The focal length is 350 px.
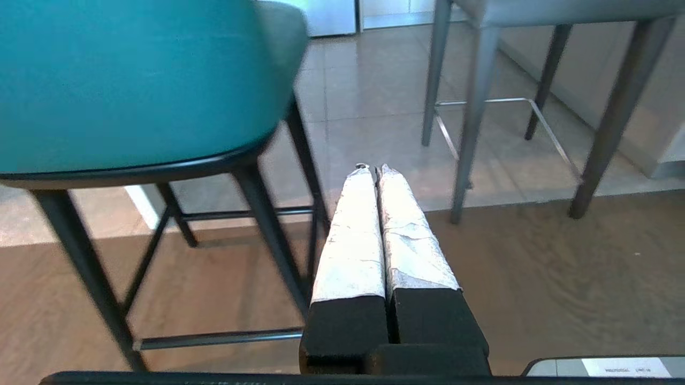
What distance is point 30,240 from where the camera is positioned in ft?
3.44

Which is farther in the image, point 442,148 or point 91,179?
point 442,148

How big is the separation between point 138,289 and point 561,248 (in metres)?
1.00

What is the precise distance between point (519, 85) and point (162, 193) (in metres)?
1.56

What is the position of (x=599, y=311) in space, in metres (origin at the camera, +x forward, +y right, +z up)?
(0.768, 0.573, -0.258)

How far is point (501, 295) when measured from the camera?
81.7cm

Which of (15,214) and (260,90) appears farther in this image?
(15,214)

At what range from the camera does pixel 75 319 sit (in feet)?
2.76

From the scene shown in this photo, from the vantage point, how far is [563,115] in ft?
4.51

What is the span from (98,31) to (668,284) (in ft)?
3.74

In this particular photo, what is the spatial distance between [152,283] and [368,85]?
1280mm

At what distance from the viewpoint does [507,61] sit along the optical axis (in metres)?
1.80

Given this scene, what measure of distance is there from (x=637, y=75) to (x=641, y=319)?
0.52 meters

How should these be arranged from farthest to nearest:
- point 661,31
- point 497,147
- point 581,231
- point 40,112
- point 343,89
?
point 343,89 → point 497,147 → point 581,231 → point 661,31 → point 40,112

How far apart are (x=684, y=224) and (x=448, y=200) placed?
24.44 inches

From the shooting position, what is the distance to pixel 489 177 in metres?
1.13

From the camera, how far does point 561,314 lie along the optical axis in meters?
0.77

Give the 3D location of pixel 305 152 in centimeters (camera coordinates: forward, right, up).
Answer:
(74.4, -7.9, 9.5)

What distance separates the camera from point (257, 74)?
333 mm

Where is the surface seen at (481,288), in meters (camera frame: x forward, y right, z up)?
(0.835, 0.334, -0.222)

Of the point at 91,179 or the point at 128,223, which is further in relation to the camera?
the point at 128,223

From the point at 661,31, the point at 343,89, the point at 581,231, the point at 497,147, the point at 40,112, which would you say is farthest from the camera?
the point at 343,89

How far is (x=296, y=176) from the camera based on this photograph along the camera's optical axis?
1.20 metres
